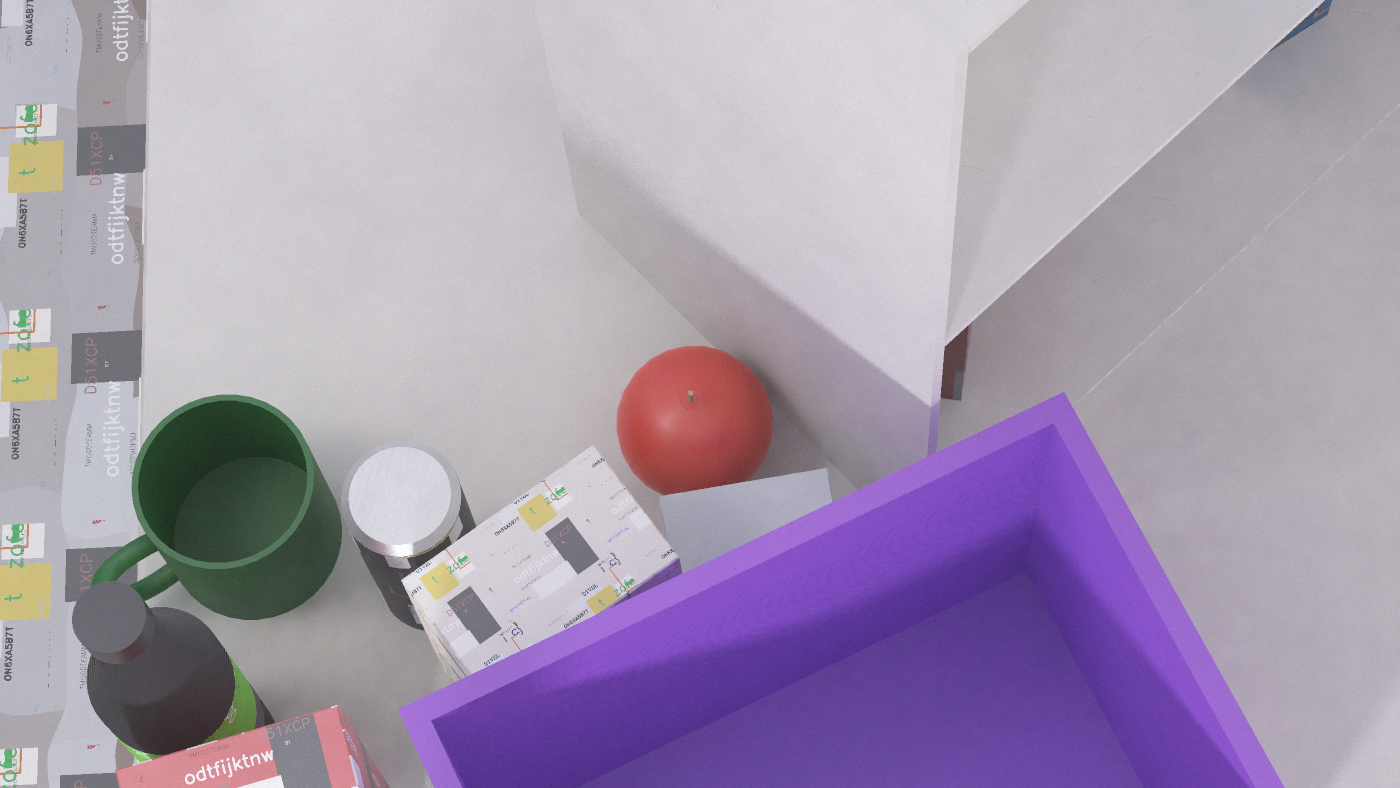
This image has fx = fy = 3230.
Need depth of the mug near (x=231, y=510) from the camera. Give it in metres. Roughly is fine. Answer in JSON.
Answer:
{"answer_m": 1.5}
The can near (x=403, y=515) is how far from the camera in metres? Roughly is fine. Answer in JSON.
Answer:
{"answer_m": 1.4}
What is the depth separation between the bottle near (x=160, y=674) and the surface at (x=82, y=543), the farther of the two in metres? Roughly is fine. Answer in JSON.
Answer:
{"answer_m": 0.9}
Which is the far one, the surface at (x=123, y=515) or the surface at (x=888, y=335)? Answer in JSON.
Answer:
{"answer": "surface at (x=123, y=515)"}
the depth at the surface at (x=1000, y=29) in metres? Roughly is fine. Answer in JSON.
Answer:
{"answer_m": 1.3}
